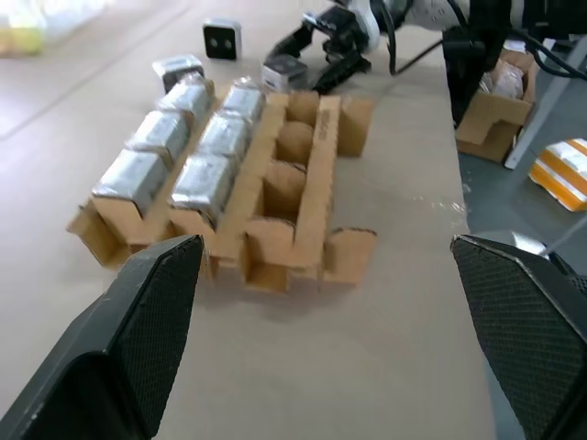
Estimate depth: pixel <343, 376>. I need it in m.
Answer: Close to 0.169 m.
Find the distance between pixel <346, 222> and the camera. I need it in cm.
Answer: 24.3 cm or so.
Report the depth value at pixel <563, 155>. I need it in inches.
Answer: Its depth is about 50.8 in.
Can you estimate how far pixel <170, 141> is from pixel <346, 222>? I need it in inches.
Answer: They're about 5.0 in apart.
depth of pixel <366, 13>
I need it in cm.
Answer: Somewhere near 35.7 cm.
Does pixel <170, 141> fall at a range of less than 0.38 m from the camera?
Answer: Yes.
